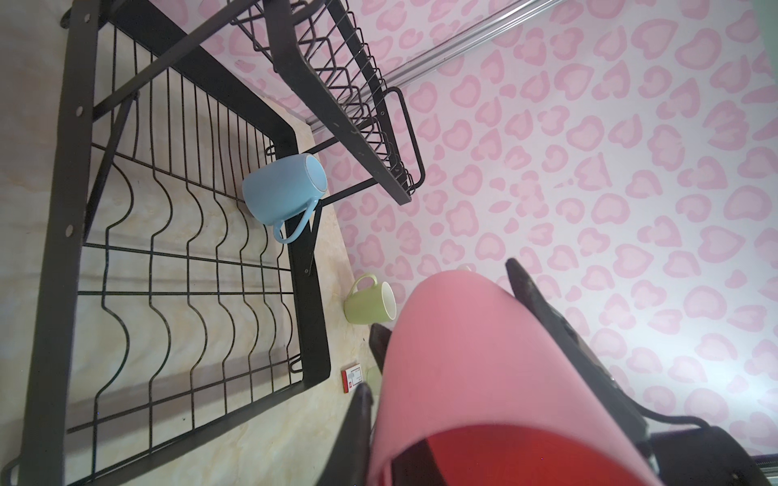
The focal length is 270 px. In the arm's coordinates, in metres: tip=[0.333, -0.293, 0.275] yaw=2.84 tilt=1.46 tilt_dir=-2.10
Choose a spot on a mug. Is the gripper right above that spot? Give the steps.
Mug: at (285, 189)
Where the gripper would land: (67, 460)
Gap right in the image ≈ 0.032 m
Gap up in the image ≈ 0.296 m
Image right, in the arm's axes = (cos(yaw), sin(yaw)) = (cos(2.84), sin(2.84)) = (-0.955, 0.297)
Image up, in the arm's axes = (-sin(yaw), cos(yaw)) = (-0.297, -0.955)
Move = gap right · image right + gap up · image up = 0.032 · (-0.955, 0.297) + 0.296 · (-0.297, -0.955) = (-0.118, -0.273) m
Target = tip + move = (0.333, -0.293) + (-0.118, -0.273) = (0.215, -0.566) m
Length of the move = √((-0.118)² + (-0.273)²) = 0.297 m
Lined up (within 0.02 m)? 0.297 ≥ 0.02, so no
